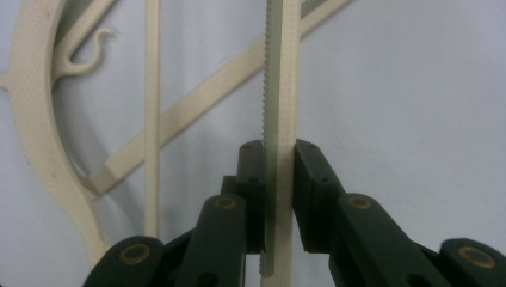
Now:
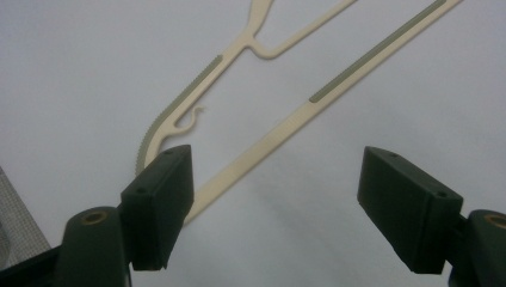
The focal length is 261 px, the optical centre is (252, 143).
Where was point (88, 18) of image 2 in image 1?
out of view
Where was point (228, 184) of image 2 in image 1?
[154, 146]
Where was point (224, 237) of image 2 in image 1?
[152, 208]
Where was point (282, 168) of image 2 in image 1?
[225, 125]
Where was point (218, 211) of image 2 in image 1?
[143, 178]
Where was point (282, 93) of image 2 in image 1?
[231, 12]
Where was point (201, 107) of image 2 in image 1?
[108, 30]
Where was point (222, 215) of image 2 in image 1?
[148, 184]
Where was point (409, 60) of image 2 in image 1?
out of view
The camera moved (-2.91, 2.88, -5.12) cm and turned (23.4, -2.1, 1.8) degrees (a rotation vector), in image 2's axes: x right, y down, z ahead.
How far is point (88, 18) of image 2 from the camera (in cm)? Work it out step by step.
Match in image 1: out of view, so can't triangulate
Depth ~ 22.3 cm
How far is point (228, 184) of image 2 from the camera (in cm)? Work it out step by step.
Match in image 1: (154, 146)
Lens distortion: small
With the camera's turn undone = (154, 146) rotated by (-23.4, 2.1, -1.8) degrees = (158, 262)
Parallax in y = 262 - 184 = 78 px
Pixels from centre = 262 - 143 = 119 px
Depth = (focal length * move down - pixels from centre * move ahead) / parallax = (261 * 2.88 - 119 * (-5.12)) / 78 = (751.68 - (-609.28)) / 78 = 1360.96 / 78 = 17.4 cm
